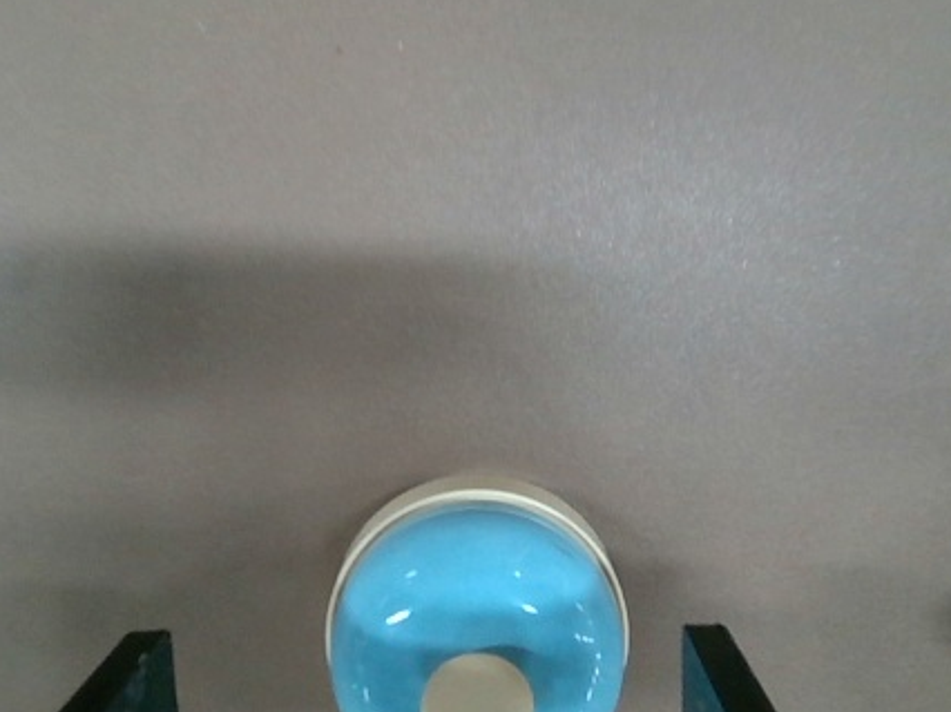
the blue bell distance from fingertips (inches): 0.7
